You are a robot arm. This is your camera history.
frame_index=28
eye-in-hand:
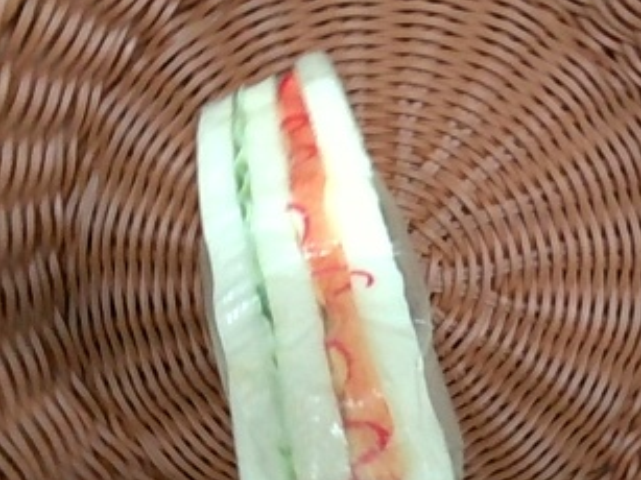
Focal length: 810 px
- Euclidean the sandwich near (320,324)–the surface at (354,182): 4 cm
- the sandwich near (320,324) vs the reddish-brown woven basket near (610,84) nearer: The sandwich
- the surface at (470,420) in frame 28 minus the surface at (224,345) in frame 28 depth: 8 cm
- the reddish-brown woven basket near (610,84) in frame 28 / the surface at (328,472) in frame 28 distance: 17 cm
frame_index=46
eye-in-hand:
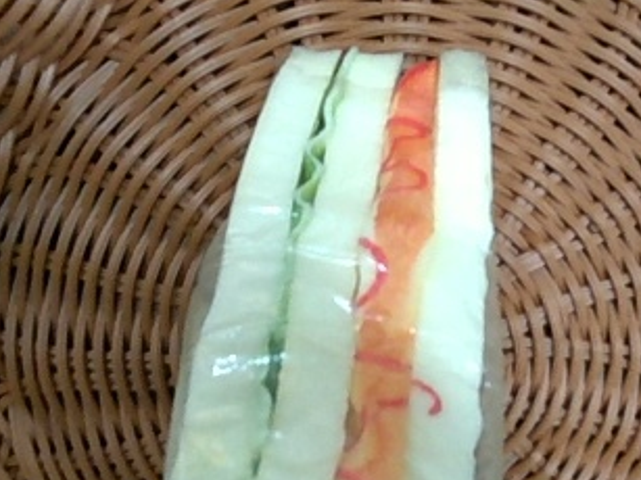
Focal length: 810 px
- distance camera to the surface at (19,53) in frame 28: 25 cm
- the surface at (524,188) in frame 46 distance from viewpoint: 21 cm
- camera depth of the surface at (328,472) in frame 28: 18 cm
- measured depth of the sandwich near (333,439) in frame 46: 13 cm
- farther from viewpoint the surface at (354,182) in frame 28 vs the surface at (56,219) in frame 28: The surface at (56,219) in frame 28
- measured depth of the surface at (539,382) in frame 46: 21 cm
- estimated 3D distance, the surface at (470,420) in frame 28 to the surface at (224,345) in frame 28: 12 cm
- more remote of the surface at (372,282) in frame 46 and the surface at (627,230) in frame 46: The surface at (627,230) in frame 46
